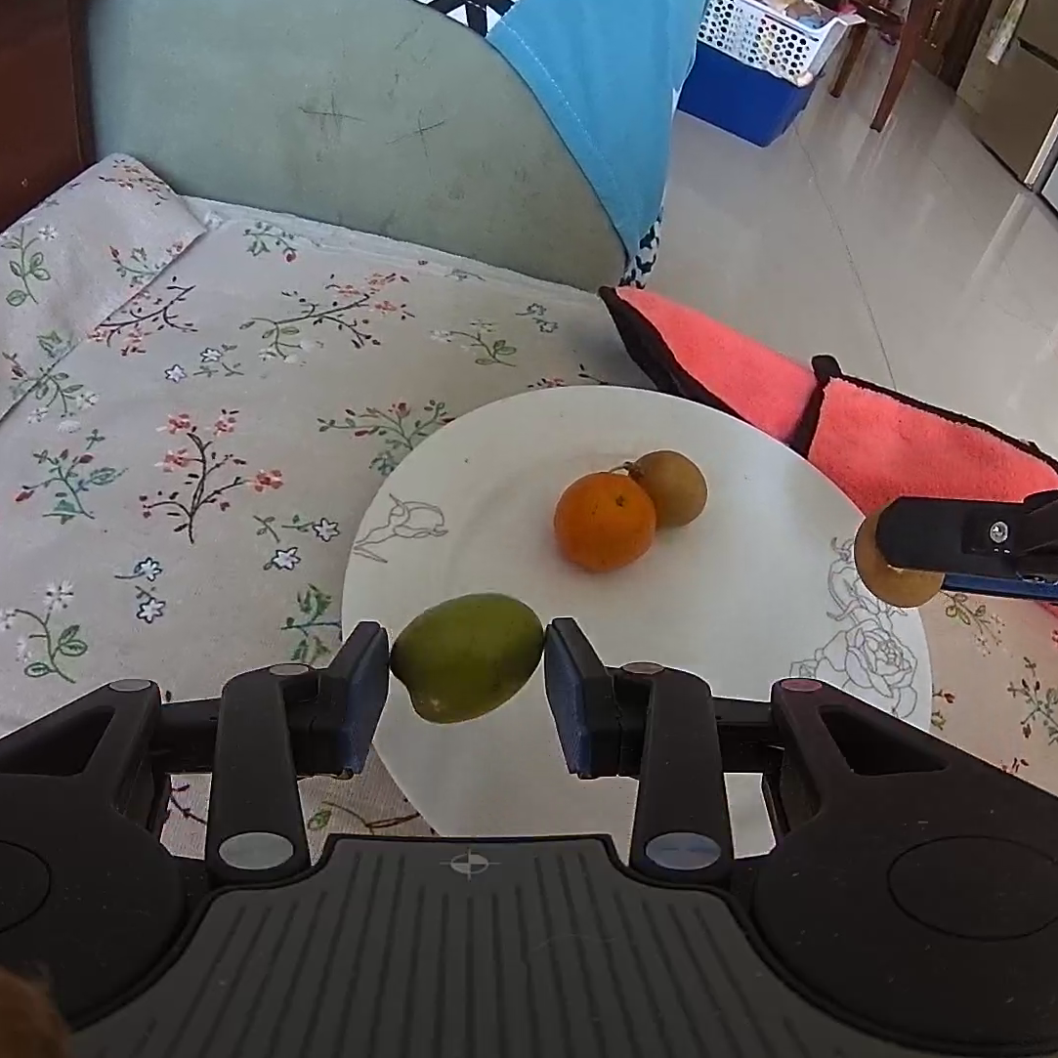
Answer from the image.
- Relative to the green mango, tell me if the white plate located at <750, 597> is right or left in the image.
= right
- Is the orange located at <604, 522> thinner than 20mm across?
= No.
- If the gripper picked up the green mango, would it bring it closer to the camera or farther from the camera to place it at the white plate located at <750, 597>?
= farther
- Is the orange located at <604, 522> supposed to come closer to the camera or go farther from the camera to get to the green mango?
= closer
